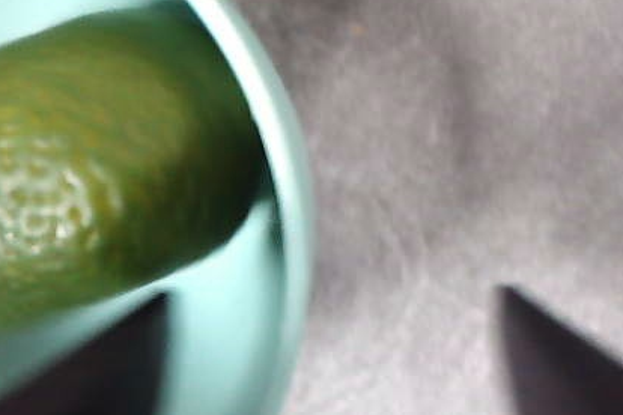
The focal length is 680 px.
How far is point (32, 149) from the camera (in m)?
0.100
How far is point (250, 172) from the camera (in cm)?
12.4
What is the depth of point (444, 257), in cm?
14.6
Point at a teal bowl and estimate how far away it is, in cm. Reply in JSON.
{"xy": [291, 223], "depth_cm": 9.2}
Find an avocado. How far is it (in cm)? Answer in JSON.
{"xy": [50, 193], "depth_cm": 9.9}
